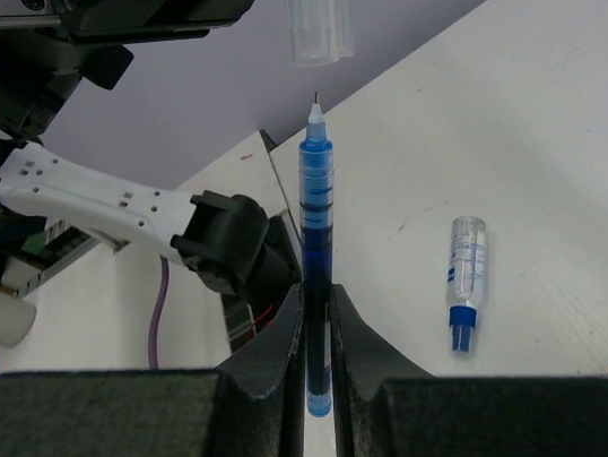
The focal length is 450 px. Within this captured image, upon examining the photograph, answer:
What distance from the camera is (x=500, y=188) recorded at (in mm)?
446

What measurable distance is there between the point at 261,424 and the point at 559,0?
0.662m

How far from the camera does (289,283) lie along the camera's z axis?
19.85 inches

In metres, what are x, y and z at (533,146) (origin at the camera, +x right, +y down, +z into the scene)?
(0.240, -0.085, 0.451)

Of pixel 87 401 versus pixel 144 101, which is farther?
pixel 144 101

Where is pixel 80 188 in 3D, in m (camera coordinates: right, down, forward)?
(-0.208, -0.037, 0.423)

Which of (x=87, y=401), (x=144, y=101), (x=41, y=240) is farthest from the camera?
(x=41, y=240)

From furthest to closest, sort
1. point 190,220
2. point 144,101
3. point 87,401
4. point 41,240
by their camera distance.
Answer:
point 41,240, point 144,101, point 190,220, point 87,401

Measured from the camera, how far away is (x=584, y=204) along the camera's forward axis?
1.283 ft

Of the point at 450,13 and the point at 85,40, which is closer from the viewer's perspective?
the point at 85,40

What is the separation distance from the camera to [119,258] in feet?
2.458

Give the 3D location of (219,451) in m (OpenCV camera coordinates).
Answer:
(-0.006, 0.016, 0.032)

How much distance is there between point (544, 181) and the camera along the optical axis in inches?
16.68

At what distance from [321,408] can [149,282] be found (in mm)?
569

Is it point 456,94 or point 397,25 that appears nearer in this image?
point 456,94

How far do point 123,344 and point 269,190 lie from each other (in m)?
0.296

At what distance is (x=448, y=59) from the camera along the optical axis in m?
0.589

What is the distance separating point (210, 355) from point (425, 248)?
0.281 metres

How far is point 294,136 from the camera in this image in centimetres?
68.1

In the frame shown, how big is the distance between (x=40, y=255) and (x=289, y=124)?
1559 millimetres

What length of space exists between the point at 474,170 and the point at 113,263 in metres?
0.585

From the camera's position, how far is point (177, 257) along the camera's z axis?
0.422 metres

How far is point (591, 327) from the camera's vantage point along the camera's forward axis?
33.9 centimetres
